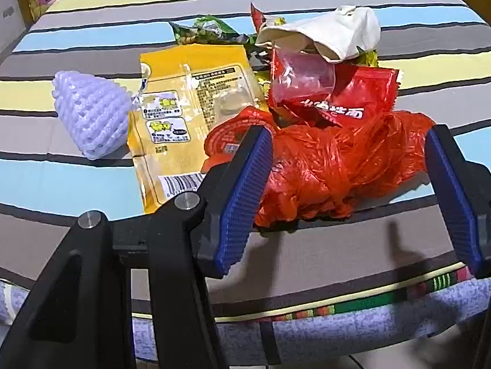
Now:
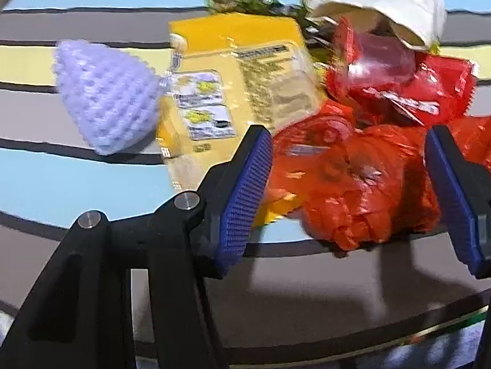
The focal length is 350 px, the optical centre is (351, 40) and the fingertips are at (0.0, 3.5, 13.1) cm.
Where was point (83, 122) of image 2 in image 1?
[75, 132]
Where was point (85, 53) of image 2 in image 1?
[74, 80]
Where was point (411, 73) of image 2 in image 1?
[335, 84]
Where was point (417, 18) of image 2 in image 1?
[337, 36]
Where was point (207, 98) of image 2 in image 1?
[168, 112]
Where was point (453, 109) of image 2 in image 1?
[377, 113]
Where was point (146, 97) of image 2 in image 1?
[122, 112]
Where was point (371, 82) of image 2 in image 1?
[301, 93]
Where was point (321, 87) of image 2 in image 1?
[264, 100]
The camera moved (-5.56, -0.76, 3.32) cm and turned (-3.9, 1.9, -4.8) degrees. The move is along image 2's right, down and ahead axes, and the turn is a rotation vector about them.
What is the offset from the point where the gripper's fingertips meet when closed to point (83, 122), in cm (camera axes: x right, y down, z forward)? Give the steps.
Same point in image 1: (75, 132)
Lens distortion: too large to triangulate
Depth: about 13.5 cm
Right of the camera: about -13.6 cm
Down from the camera: about 4.1 cm
Offset = (right, down, depth) - fingertips = (-13.6, 4.1, 13.5) - (0.0, 3.5, 13.1) = (-13.6, 0.6, 0.4) cm
Between the fingers? no
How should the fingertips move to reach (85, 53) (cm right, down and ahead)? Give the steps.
Same point in image 1: (74, 80)
Lens distortion: too large to triangulate
Depth: about 14.0 cm
Right of the camera: about -13.5 cm
Down from the camera: about 0.6 cm
Offset = (right, down, depth) - fingertips = (-13.5, 0.6, 14.0) - (0.0, 3.5, 13.1) = (-13.5, -2.9, 0.9) cm
Between the fingers? no
